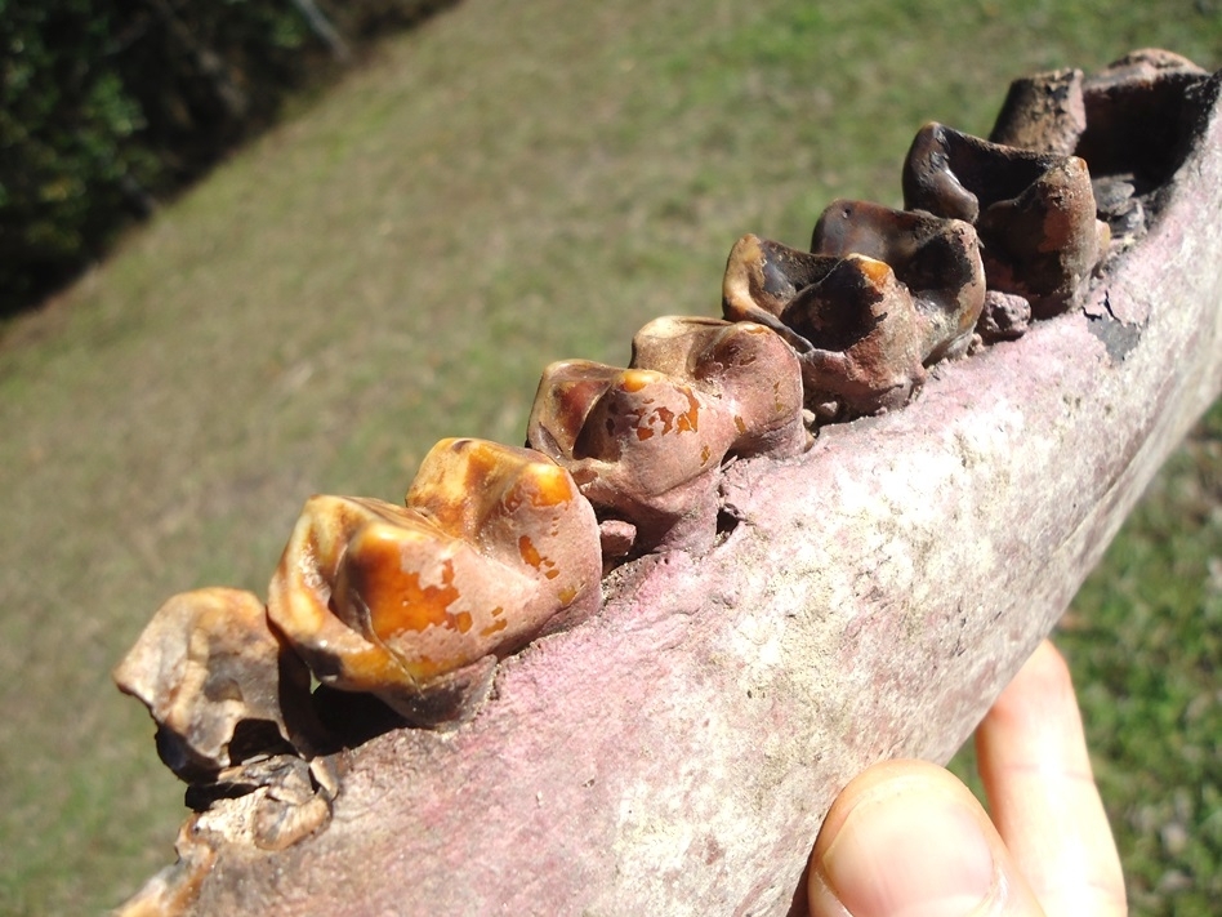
Input: Is it the tooth row at (656, 431) or the dark brown tooth at (1012, 210) that's farther from the camera?
Output: the dark brown tooth
Input: Please work out how wide the tooth row at (656, 431) is.
Output: ~1.7 cm
